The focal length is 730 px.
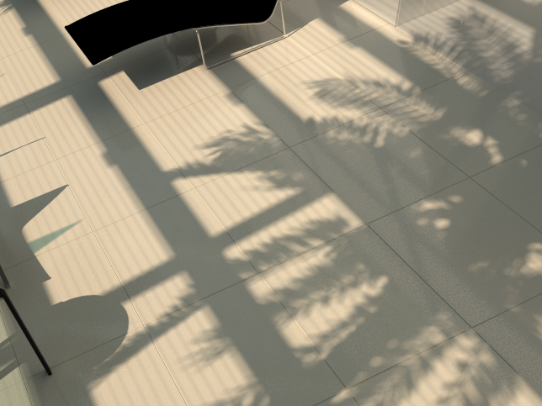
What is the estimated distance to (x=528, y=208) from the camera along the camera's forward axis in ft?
16.2

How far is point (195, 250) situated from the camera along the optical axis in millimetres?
5092

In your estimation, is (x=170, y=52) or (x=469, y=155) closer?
(x=469, y=155)

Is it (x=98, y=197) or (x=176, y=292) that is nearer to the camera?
(x=176, y=292)

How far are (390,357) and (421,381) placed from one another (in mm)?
238

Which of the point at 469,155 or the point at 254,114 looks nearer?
the point at 469,155

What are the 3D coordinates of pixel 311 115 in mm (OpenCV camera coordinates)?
(324, -685, 6196)

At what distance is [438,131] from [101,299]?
9.16ft

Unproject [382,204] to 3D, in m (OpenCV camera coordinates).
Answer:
(0.76, 0.02, 5.19)

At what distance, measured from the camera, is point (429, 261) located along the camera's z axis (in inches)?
184

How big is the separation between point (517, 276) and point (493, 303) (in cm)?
27

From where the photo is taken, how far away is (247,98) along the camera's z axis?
6556 millimetres

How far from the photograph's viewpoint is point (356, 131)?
5920 millimetres

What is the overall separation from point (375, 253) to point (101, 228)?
2046 mm

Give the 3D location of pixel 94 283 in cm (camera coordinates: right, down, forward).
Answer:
(-121, 54, 498)

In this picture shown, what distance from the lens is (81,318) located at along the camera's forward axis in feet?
15.5

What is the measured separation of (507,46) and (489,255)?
8.33 feet

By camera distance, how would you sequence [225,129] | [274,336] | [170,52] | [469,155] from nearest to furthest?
[274,336], [469,155], [225,129], [170,52]

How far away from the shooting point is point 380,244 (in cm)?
487

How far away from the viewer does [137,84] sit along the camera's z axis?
7066 mm

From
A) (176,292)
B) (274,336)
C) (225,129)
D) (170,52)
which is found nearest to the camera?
(274,336)

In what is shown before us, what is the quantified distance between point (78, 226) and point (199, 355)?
68.1 inches

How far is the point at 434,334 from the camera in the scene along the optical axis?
420cm
